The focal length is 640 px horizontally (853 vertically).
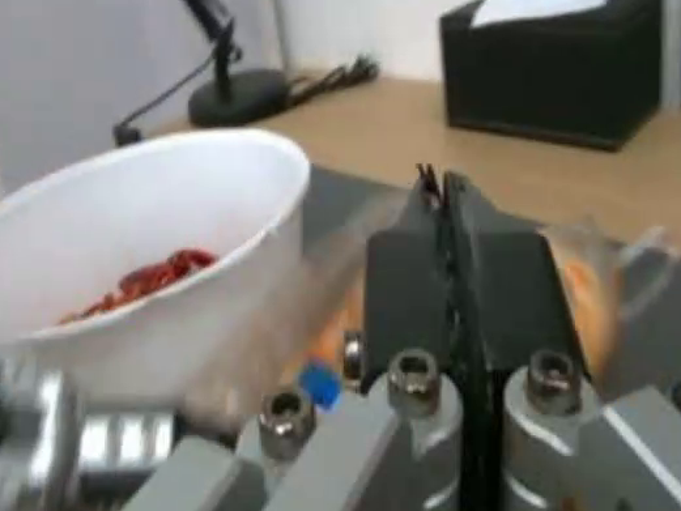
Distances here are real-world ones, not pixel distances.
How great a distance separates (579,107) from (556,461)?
0.560 m

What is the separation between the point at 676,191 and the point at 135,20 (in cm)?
89.8

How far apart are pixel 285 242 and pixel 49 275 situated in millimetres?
198

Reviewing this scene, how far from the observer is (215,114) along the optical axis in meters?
0.855

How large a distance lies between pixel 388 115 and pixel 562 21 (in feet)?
0.830

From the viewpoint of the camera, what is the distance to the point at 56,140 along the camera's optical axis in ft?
3.479

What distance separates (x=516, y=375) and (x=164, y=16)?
44.30 inches

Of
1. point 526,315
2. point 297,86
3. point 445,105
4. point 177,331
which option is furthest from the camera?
point 297,86

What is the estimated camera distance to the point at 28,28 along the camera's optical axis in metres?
1.000

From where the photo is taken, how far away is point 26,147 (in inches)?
40.85

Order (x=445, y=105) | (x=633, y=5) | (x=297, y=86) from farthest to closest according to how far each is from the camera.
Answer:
(x=297, y=86) > (x=445, y=105) > (x=633, y=5)

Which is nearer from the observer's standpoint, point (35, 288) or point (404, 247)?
point (404, 247)

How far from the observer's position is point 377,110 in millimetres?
800

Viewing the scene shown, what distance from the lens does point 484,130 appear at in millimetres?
683

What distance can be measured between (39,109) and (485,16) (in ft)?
2.425

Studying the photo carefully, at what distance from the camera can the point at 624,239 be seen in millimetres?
473

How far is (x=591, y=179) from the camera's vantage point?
0.556 meters

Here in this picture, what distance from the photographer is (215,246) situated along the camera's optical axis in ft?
1.532

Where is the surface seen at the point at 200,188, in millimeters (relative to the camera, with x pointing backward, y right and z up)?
(-463, -100, 36)

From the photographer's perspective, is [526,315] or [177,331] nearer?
[526,315]

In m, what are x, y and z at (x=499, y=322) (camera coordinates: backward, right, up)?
(-0.103, 0.026, -0.008)

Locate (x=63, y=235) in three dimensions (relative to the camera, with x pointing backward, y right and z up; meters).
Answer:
(-0.457, -0.193, 0.011)
